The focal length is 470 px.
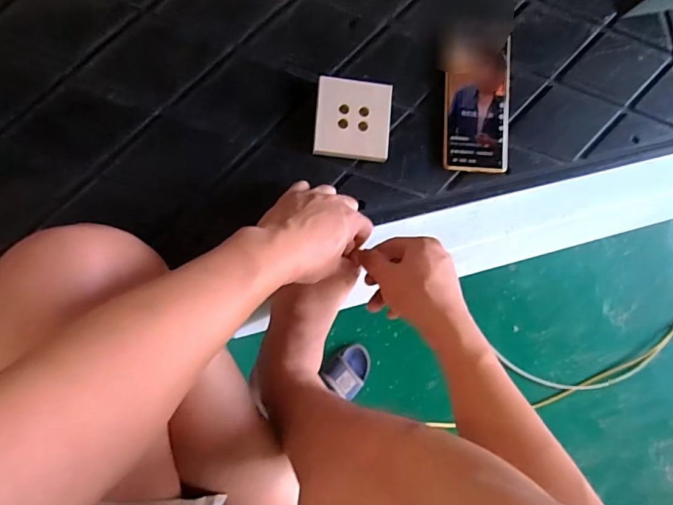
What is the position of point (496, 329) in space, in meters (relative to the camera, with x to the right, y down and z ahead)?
(0.493, 0.237, 1.421)

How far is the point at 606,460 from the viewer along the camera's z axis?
147.0 cm

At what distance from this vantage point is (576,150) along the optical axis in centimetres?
55.1

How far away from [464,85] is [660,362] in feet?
4.75

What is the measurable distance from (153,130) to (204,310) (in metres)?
0.28

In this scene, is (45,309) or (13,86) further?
(13,86)

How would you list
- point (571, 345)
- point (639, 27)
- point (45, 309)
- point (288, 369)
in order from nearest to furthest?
point (45, 309)
point (288, 369)
point (639, 27)
point (571, 345)

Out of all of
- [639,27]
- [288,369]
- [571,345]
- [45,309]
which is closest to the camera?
[45,309]

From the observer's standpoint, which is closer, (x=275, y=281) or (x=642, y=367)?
(x=275, y=281)

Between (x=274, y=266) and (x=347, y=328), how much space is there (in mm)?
1043

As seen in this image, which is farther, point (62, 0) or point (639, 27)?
point (639, 27)

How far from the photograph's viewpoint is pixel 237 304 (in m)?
0.33

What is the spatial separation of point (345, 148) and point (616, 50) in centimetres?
36.6

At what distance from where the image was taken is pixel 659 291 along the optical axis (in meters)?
1.50

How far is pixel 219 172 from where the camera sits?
0.50 metres

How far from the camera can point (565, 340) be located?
4.823 ft

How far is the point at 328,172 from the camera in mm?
517

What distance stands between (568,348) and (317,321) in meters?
1.24

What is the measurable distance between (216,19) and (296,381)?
1.282 ft

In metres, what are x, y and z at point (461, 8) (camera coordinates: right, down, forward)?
(0.142, -0.276, 0.515)

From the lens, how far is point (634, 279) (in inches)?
58.96

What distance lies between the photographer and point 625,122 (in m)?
0.56

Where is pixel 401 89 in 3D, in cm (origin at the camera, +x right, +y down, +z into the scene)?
(7.6, -18.8, 53.0)
